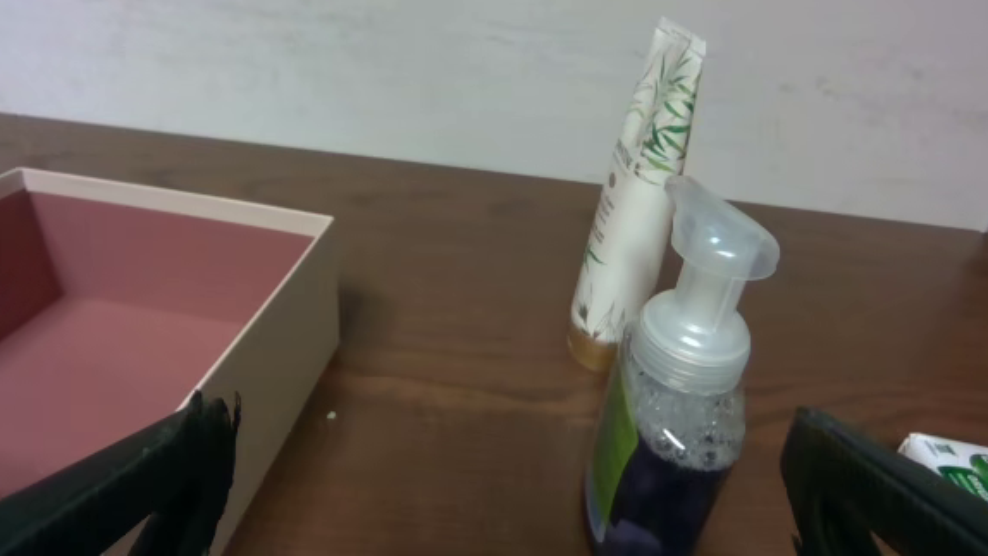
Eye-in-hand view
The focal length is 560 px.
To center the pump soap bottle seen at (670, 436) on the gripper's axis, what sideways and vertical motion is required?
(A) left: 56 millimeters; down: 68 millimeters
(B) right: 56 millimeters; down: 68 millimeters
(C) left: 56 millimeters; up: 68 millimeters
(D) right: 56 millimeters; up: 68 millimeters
(B)
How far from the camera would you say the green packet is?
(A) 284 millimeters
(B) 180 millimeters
(A)
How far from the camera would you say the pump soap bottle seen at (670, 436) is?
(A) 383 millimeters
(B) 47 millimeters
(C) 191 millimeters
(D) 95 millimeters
(C)
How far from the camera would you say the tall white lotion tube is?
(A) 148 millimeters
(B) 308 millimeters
(B)
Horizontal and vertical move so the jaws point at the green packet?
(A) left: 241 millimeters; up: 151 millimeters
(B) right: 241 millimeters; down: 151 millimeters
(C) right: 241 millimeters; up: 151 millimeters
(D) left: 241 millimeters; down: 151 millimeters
(B)
